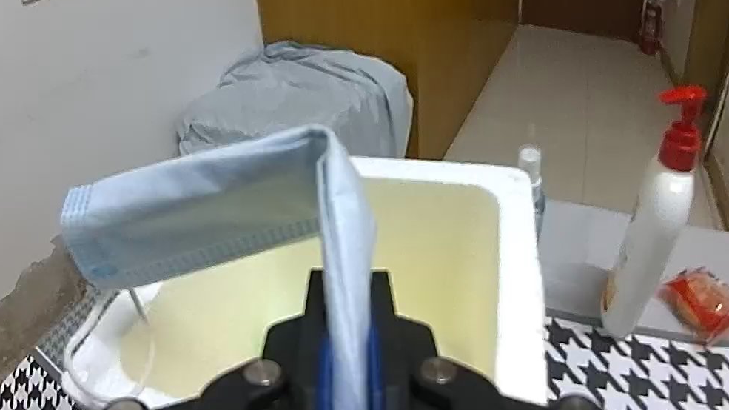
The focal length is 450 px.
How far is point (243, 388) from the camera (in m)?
0.07
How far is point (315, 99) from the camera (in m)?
1.26
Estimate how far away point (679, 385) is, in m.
0.24
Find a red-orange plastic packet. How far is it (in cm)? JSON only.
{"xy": [701, 299], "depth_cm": 28.2}
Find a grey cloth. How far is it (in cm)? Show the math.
Pixel: (286, 86)
Opposite edges: (199, 97), (412, 100)
Span in pixels = sqrt((412 - 199)**2 + (100 - 97)**2) = 213 px
Actual span ~ 66.4 cm
Depth = focal length * actual span / span in pixels = 450 * 66.4 / 213 = 140.3 cm
